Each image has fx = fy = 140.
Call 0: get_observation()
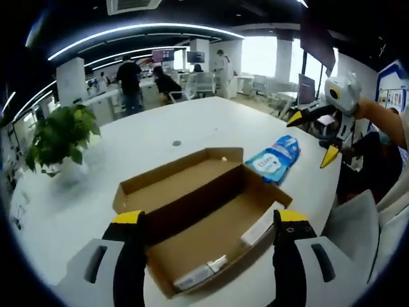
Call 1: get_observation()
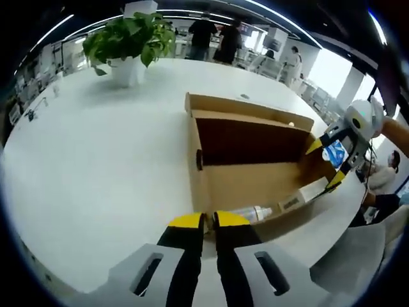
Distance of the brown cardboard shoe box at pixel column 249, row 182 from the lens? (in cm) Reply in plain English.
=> About 24 cm.
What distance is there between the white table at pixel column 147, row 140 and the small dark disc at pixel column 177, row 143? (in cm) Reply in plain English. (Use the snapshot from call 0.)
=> It comes to 15 cm.
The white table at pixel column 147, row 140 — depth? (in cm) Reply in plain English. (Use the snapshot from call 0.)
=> The white table at pixel column 147, row 140 sits about 57 cm away.
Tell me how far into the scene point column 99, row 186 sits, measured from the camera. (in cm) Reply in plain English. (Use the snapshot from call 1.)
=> Estimated at 17 cm.
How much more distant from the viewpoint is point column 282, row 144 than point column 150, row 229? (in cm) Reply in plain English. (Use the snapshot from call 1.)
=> That's about 12 cm.
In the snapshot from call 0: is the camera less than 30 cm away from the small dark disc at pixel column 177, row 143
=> no
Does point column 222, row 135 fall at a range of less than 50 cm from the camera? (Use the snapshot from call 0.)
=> no
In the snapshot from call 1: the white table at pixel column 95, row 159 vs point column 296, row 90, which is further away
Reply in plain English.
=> That's point column 296, row 90.
